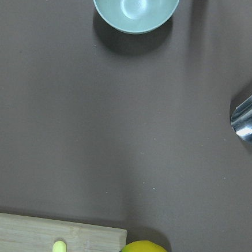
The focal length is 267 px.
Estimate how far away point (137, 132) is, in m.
0.450
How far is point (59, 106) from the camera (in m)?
0.460
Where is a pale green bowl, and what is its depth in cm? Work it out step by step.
Pixel: (137, 1)
Edge pixels: (94, 4), (177, 4)
Apparent span = 177 - 94 = 83 px
Physical span ≈ 12.6 cm
Distance = focal length · physical span / apparent span = 267 · 12.6 / 83 = 40.5 cm
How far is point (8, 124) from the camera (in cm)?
46.5
